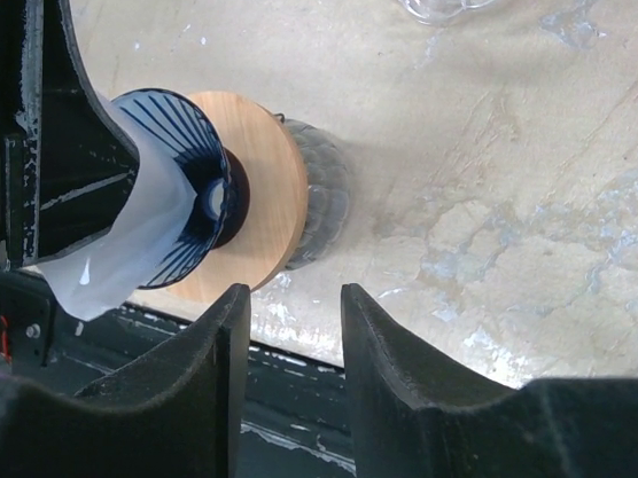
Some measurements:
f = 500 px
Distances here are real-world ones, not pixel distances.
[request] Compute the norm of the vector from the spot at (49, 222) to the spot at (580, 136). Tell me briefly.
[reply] I'd say 29 cm.
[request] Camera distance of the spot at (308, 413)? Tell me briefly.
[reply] I'd say 37 cm.
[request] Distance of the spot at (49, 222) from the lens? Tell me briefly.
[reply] The spot at (49, 222) sits about 18 cm away.
